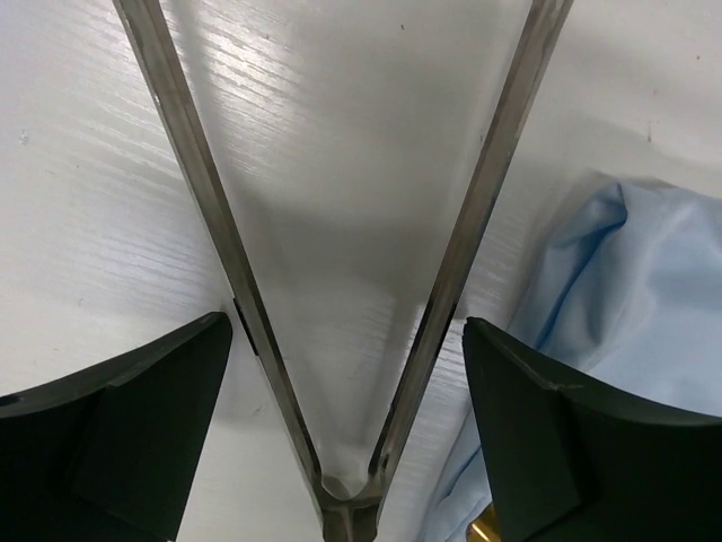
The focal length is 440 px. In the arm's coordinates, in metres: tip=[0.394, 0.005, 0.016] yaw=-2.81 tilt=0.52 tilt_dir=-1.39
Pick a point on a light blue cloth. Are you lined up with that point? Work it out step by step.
Light blue cloth: pixel (623, 299)
Going straight down, the gripper lands at: (342, 320)
Error right in the picture ~ 0.086 m
Error up in the picture ~ 0.014 m
Picture right, in the arm's axes = (cos(yaw), sin(yaw)) = (cos(-2.81), sin(-2.81)) = (-0.946, -0.326)
Picture up, in the arm's axes = (-sin(yaw), cos(yaw)) = (0.326, -0.946)
Move = error right * picture right + error up * picture up = 0.086 * (-0.946, -0.326) + 0.014 * (0.326, -0.946) = (-0.077, -0.041) m
Target = tip + move = (0.394, 0.005) + (-0.077, -0.041) = (0.317, -0.036) m
Distance to move = sqrt((-0.077)**2 + (-0.041)**2) = 0.087 m
Lined up (within 0.02 m)? 0.087 >= 0.02, so no
